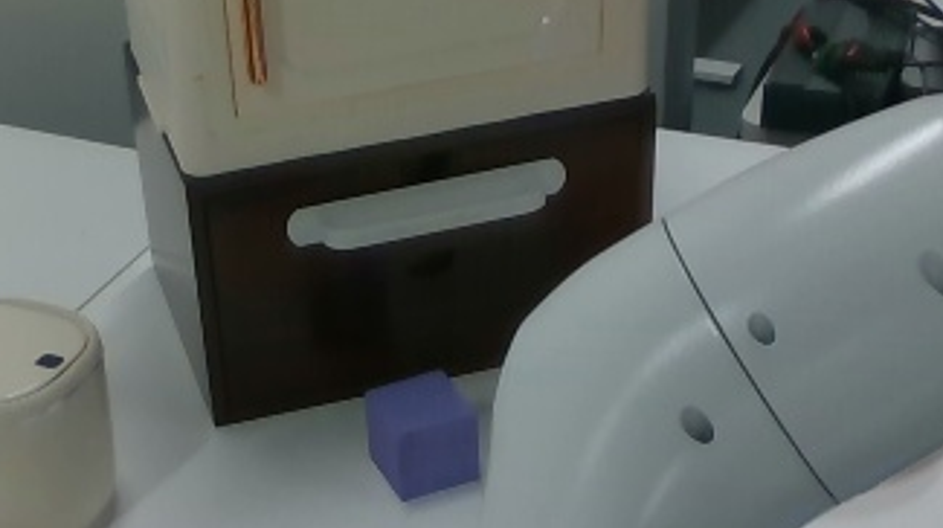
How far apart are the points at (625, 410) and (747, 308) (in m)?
0.05
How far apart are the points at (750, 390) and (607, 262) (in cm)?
6.7
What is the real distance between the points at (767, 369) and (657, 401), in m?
0.03
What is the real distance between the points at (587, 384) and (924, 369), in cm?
9.8
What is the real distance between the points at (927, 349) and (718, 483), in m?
0.07
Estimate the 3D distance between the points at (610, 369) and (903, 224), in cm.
9.6
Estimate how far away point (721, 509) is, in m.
0.54
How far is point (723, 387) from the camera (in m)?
0.53
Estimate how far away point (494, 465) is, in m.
0.56
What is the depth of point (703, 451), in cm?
53.4
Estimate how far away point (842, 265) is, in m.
0.52
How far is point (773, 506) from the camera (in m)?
0.55
